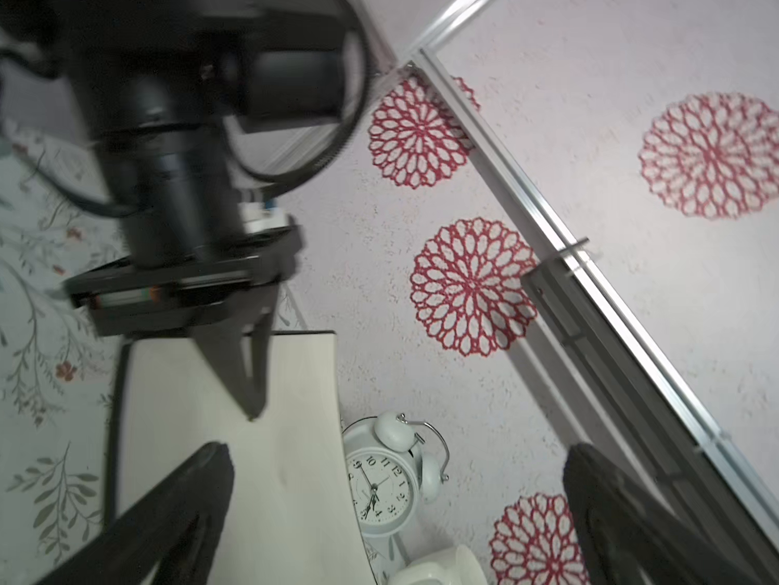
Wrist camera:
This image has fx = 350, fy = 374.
required lateral move for the white mug = right
the white alarm clock left-right offset relative to the gripper = left 0.8 cm
the white alarm clock depth = 41.0 cm
vertical aim offset for the white mug, gripper frame = down 39.4 cm
